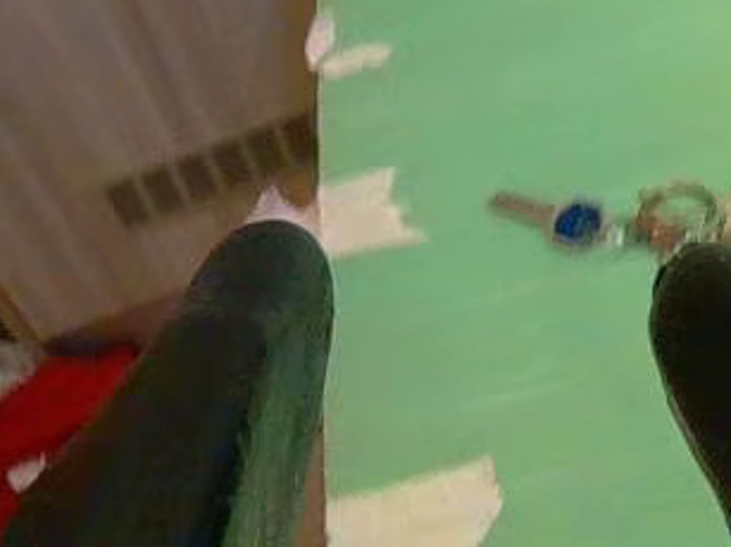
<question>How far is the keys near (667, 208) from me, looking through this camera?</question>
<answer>32 centimeters</answer>
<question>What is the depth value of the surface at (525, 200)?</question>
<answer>35 centimeters</answer>
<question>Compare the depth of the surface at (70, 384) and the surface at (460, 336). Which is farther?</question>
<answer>the surface at (70, 384)</answer>
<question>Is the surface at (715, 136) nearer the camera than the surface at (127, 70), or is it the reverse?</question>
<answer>the surface at (715, 136)</answer>
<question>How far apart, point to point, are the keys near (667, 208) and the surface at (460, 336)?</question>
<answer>8 centimeters</answer>
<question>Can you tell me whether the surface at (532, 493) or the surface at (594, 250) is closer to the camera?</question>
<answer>the surface at (532, 493)</answer>
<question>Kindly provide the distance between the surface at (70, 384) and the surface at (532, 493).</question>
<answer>78 centimeters</answer>
